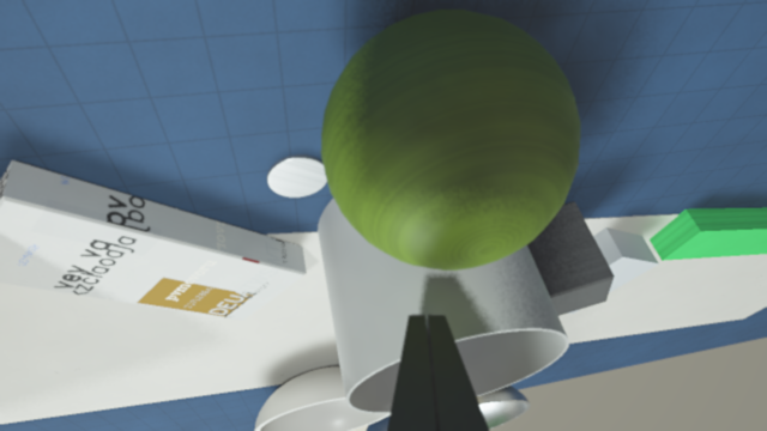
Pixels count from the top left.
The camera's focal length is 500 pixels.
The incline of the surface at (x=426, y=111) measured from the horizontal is 63 degrees.
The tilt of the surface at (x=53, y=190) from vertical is 0 degrees.
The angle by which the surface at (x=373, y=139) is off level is 64 degrees.
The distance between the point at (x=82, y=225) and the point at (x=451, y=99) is 12 centimetres.
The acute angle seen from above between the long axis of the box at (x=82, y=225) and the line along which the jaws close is 46 degrees.
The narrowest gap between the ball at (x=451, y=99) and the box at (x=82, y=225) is 6 centimetres.
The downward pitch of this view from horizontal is 33 degrees.
